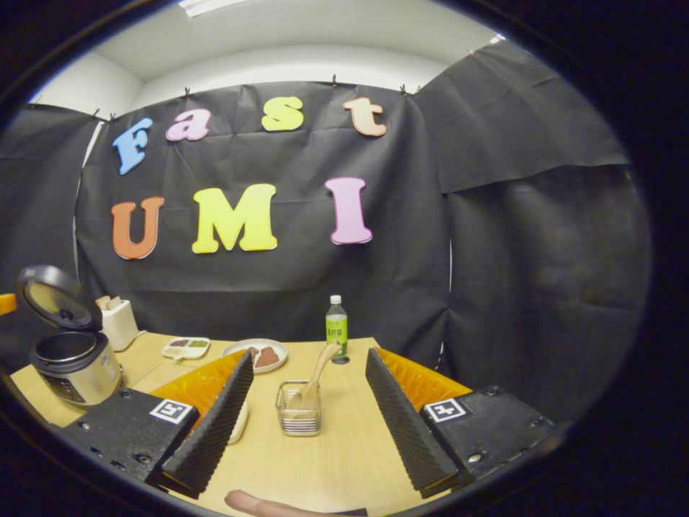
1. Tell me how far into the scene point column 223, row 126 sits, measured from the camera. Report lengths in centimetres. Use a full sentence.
The depth of point column 223, row 126 is 81.2 centimetres.
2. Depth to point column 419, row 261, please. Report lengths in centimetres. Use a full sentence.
Point column 419, row 261 appears at a camera distance of 96.5 centimetres.
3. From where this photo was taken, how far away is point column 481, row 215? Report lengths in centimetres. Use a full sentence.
Point column 481, row 215 appears at a camera distance of 79.2 centimetres.
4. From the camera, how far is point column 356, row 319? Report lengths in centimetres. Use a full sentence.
The distance between the lens and point column 356, row 319 is 93.1 centimetres.
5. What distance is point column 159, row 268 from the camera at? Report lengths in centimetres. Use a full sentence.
Point column 159, row 268 lies at roughly 73.5 centimetres from the camera.
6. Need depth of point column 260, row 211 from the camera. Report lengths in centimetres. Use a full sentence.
From the viewpoint of this photo, point column 260, row 211 is 87.6 centimetres away.
